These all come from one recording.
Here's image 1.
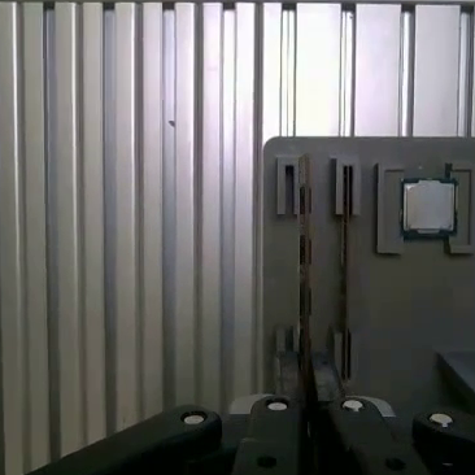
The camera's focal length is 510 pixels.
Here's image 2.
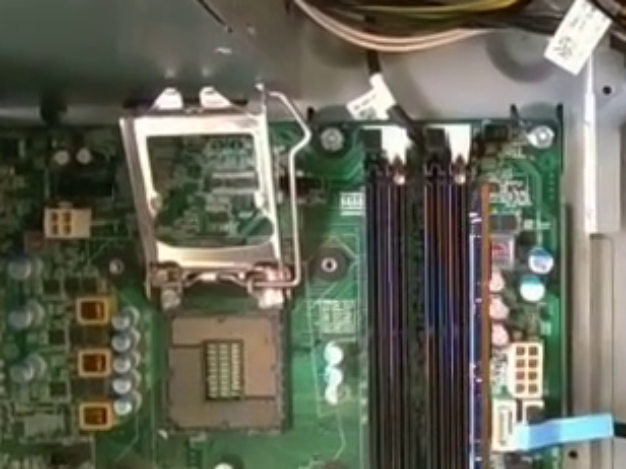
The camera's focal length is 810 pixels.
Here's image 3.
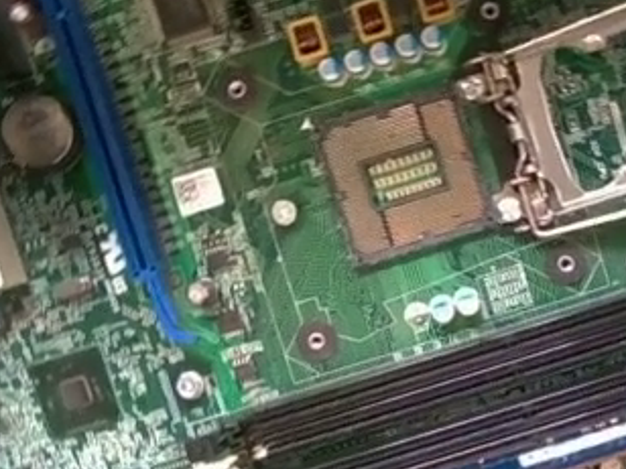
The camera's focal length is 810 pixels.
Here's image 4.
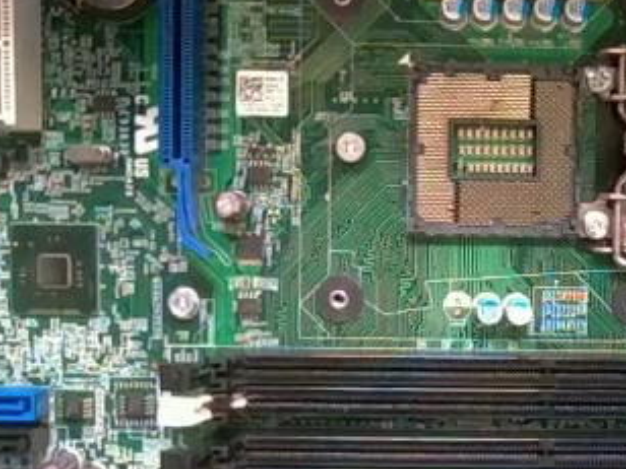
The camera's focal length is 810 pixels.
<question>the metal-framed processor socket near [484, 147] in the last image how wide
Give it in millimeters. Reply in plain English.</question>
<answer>The metal-framed processor socket near [484, 147] in the last image: about 40 millimeters.</answer>
